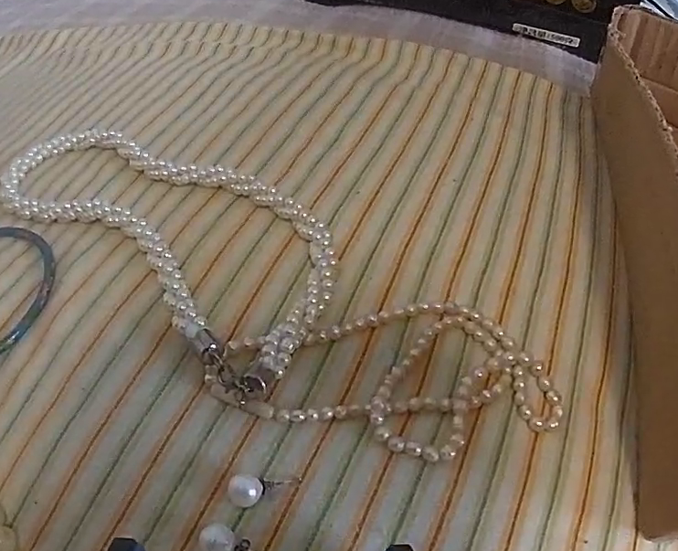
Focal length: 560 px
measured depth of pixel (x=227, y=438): 0.14 m
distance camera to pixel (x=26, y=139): 0.24 m
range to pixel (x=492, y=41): 0.34 m
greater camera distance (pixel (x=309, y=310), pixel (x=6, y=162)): pixel (x=6, y=162)
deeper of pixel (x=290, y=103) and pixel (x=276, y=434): pixel (x=290, y=103)
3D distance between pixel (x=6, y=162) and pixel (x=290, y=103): 0.13 m
